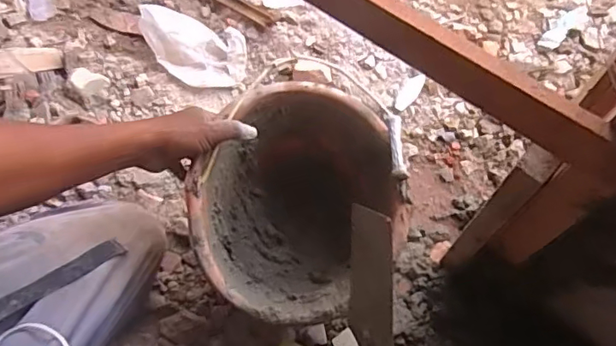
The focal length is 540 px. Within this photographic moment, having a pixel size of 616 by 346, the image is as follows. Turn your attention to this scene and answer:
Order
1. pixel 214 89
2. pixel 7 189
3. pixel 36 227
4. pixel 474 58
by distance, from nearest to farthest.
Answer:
pixel 474 58 < pixel 7 189 < pixel 36 227 < pixel 214 89

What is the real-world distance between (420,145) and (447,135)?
1.89 inches

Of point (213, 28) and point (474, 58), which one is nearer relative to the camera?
point (474, 58)

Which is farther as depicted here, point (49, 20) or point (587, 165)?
point (49, 20)

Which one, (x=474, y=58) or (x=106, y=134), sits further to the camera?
(x=106, y=134)

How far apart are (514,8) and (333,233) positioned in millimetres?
574

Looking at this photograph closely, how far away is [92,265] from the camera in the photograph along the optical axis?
0.632 metres

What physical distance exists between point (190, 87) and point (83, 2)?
30.4 centimetres

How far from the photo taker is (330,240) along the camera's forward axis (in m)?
0.800

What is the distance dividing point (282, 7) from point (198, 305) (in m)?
0.543

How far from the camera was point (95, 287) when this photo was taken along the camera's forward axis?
613 mm

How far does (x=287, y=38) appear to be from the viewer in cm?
97.5

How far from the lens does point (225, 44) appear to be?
3.177 feet

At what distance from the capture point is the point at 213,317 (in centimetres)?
79.2

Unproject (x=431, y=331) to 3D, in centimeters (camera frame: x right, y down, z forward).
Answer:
(17.7, 22.7, 77.8)

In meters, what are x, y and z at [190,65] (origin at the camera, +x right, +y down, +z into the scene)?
(-0.212, -0.193, 0.981)

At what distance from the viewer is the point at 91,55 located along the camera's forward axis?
96.6 cm

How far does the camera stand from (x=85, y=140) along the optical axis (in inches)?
21.04

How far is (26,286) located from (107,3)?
2.184 ft

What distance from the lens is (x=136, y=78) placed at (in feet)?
3.149

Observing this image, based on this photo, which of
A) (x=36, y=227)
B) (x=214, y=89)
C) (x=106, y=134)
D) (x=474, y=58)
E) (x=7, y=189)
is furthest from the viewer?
(x=214, y=89)

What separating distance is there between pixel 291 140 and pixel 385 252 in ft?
1.084

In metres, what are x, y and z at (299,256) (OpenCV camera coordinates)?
(-0.013, 0.125, 0.816)
